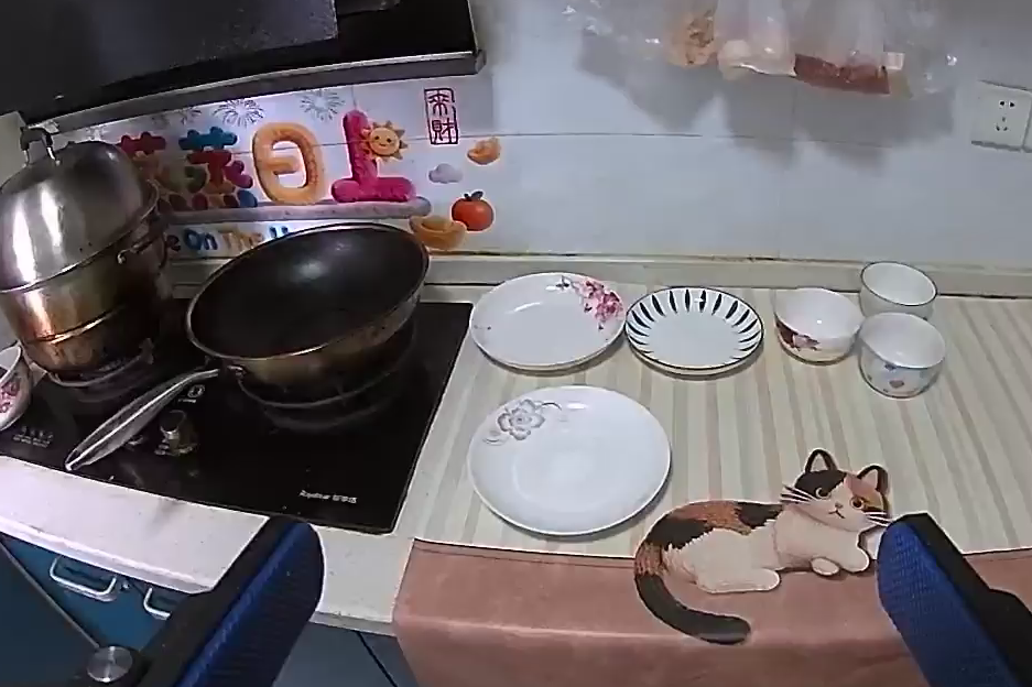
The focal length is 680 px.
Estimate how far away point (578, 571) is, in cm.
63.8
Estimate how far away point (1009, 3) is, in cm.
74.0
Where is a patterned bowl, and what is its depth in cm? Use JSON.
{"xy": [902, 355], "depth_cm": 81.5}
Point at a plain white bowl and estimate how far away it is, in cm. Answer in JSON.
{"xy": [899, 291], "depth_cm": 92.6}
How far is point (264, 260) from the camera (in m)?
0.881
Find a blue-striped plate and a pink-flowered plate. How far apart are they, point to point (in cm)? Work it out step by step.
Blue-striped plate: at (695, 329), depth ~ 95.6 cm
Pink-flowered plate: at (550, 322), depth ~ 97.9 cm
Gap in the image plane ~ 20.8 cm
Depth gap = 97.9 - 95.6 = 2.3 cm
Total distance = sqrt(gap in the image plane**2 + depth gap**2) = sqrt(20.8**2 + 2.3**2) = 20.9 cm
